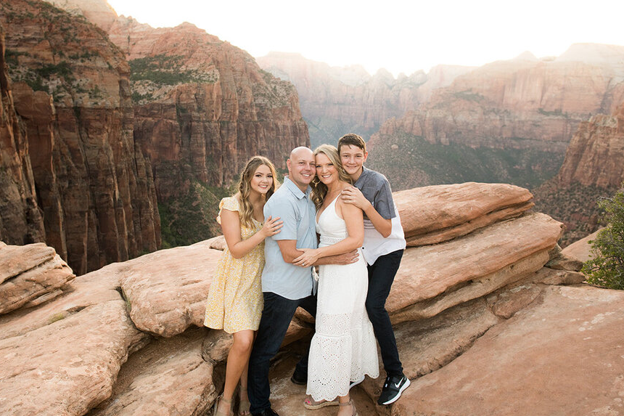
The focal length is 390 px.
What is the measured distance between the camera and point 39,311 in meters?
6.15

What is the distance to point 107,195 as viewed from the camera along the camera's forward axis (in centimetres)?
2828

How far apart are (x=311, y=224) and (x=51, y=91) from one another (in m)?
28.4

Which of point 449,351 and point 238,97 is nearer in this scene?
point 449,351

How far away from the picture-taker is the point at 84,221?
86.8 feet

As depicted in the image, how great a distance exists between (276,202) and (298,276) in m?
0.85

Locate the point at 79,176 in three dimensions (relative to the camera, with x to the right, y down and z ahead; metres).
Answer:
(-16.79, -2.31, 26.45)

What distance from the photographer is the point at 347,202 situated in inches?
163

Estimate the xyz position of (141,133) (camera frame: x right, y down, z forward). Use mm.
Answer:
(-21176, -9297, 45983)

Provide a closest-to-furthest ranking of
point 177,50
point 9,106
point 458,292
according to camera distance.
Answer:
point 458,292
point 9,106
point 177,50

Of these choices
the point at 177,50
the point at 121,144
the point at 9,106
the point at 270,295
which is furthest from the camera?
the point at 177,50

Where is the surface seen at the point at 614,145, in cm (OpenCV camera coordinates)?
(3774, -818, 5379)

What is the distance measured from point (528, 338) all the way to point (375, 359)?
2.20 m

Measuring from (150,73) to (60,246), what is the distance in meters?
36.7

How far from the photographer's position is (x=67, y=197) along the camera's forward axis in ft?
85.0

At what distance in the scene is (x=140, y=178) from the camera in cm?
3453

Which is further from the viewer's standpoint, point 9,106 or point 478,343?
point 9,106

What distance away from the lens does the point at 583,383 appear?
467 centimetres

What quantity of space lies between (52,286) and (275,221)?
537 cm

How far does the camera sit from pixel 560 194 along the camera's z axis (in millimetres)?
52100

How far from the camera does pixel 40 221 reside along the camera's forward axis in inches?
784

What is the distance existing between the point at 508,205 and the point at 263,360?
5.83 metres

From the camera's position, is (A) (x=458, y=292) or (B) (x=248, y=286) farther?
(A) (x=458, y=292)
